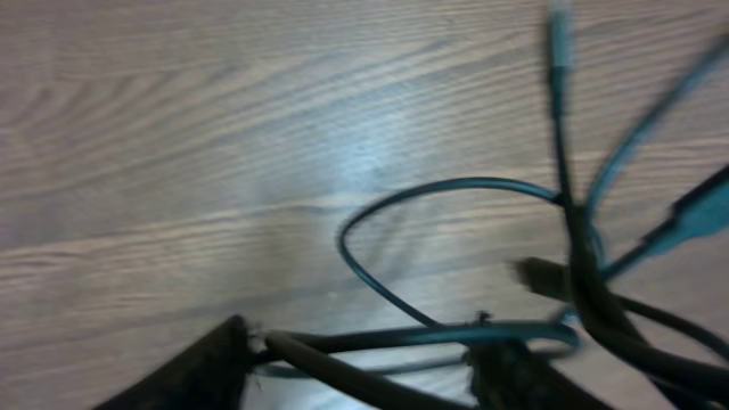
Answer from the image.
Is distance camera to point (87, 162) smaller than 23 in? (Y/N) Y.
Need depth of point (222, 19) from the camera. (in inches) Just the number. 12
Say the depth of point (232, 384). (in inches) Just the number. 3
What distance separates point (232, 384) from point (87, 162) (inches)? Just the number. 11
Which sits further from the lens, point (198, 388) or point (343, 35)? point (343, 35)
